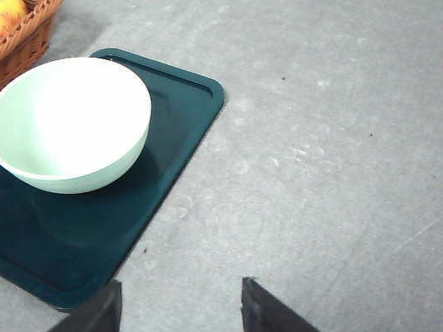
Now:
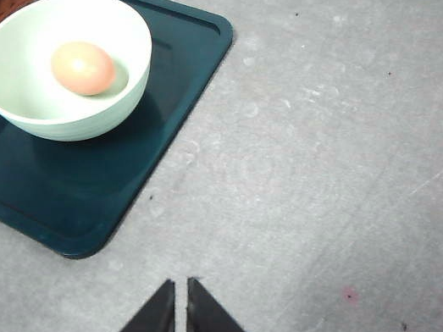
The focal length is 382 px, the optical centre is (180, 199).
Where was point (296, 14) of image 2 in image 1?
[283, 79]
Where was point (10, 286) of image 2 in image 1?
out of view
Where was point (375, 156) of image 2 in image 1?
[360, 213]
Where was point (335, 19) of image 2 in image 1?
[319, 83]
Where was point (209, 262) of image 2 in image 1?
[201, 317]
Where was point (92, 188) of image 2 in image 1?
[88, 241]
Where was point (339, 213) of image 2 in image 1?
[326, 268]
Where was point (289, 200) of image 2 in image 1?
[278, 255]
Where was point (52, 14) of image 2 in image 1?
[56, 77]
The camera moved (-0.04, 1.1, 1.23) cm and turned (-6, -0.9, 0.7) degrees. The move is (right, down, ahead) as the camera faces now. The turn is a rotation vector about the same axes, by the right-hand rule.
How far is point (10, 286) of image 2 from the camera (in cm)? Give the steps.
Match in image 1: out of view, so can't triangulate
Depth ~ 27.6 cm
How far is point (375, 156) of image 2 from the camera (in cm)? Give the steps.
Match in image 1: (360, 213)
Lens distortion: small
Corrected for the turn = (360, 213) rotated by (6, 0.9, -0.7) degrees = (368, 171)
Parallax in y = 171 - 156 = 15 px
Pixels from centre = 171 - 199 = -28 px
Depth = (focal length * move down - pixels from centre * move ahead) / parallax = (382 * 1.1 - (-28) * 1.23) / 15 = (420.2 - (-34.44)) / 15 = 454.64 / 15 = 30.3 cm
